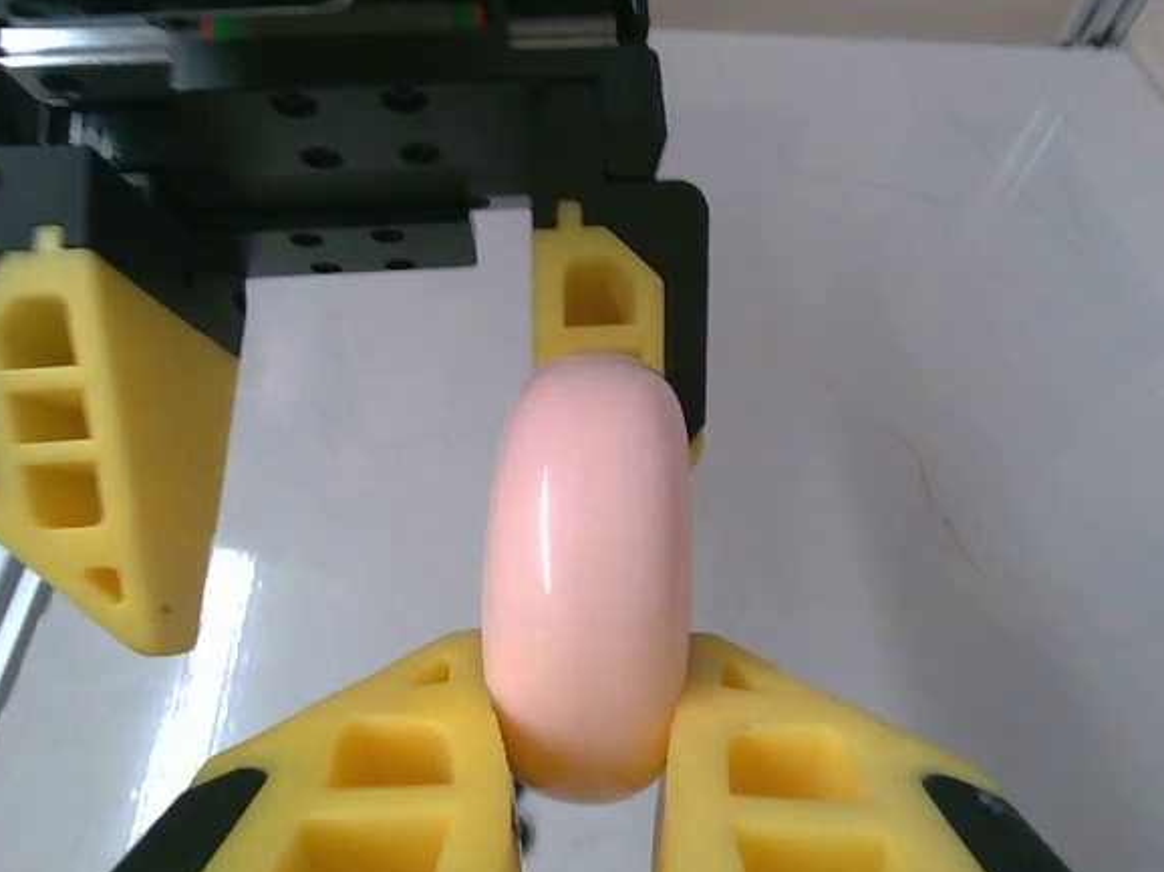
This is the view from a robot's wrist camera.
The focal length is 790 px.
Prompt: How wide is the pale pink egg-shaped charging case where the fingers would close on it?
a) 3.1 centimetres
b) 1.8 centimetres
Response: b)

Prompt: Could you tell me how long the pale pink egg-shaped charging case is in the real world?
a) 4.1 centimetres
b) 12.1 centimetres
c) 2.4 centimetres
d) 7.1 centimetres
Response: a)

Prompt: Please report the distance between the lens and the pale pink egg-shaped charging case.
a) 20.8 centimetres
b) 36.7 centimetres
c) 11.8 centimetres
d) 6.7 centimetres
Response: d)

